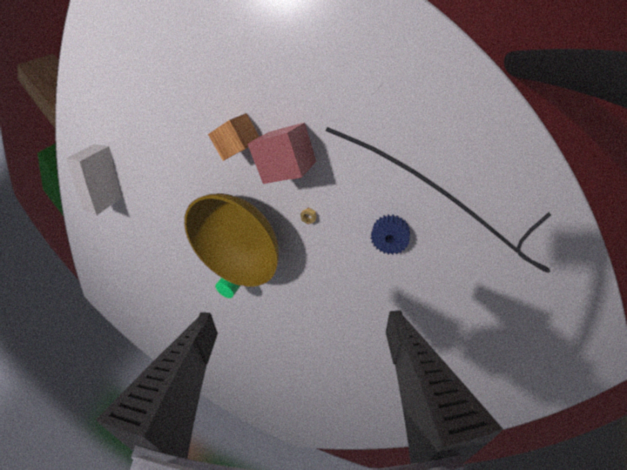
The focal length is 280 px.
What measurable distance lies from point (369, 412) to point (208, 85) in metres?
0.607

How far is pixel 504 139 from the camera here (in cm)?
16.2

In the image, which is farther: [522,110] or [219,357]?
[219,357]

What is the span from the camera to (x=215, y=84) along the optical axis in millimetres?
210

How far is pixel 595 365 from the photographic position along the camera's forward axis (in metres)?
0.234

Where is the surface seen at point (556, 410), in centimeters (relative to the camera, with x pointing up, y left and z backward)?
(-34.4, -47.8, -32.0)

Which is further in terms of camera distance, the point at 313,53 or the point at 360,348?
the point at 360,348

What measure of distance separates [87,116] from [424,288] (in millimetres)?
489

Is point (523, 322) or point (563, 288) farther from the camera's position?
point (523, 322)

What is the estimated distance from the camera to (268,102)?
207mm

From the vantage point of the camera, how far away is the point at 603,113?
0.534m

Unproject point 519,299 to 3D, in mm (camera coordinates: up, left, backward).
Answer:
(-67, -213, -230)

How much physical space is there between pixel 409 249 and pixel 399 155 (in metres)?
0.088

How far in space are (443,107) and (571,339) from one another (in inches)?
13.05

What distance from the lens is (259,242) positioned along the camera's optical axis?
0.965 feet

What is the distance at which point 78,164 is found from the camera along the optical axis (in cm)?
26.3

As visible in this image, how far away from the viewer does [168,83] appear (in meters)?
0.221
